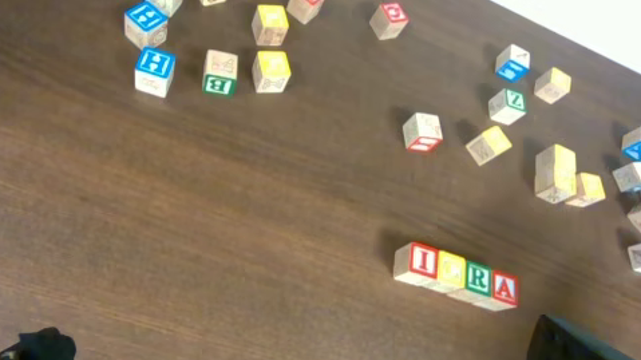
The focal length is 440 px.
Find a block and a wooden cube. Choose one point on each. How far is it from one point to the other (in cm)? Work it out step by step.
Block: pixel (491, 143), depth ≈ 50.0 cm
Wooden cube: pixel (423, 129), depth ≈ 47.4 cm
Gap in the image plane ≈ 8.8 cm
Depth gap = 50.0 − 47.4 = 2.6 cm
Total distance = √(gap in the image plane² + depth gap²) = √(8.8² + 2.6²) = 9.2 cm
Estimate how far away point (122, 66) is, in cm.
42.6
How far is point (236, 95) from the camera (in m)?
0.453
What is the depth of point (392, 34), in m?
0.555
